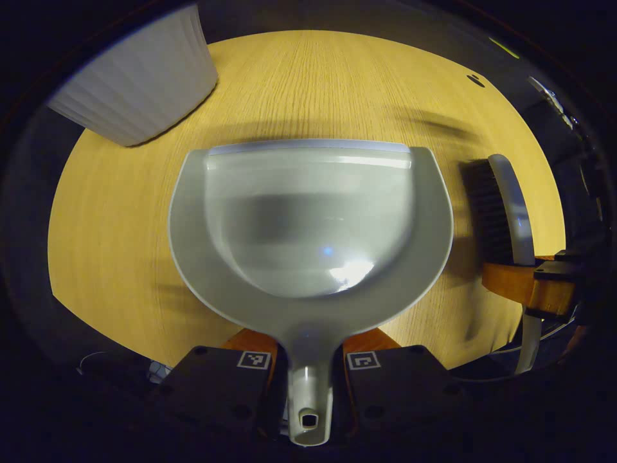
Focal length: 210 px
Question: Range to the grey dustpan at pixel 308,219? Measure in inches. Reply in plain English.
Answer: Looking through the camera, the grey dustpan at pixel 308,219 is about 5.8 inches away.

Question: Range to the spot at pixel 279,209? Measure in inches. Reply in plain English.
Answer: Looking through the camera, the spot at pixel 279,209 is about 5.8 inches away.

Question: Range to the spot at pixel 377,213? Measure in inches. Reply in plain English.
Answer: Looking through the camera, the spot at pixel 377,213 is about 5.7 inches away.

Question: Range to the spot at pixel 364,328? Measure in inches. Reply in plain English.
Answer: Looking through the camera, the spot at pixel 364,328 is about 3.9 inches away.

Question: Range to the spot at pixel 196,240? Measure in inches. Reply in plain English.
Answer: Looking through the camera, the spot at pixel 196,240 is about 5.1 inches away.

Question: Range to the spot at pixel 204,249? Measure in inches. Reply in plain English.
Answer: Looking through the camera, the spot at pixel 204,249 is about 5.1 inches away.

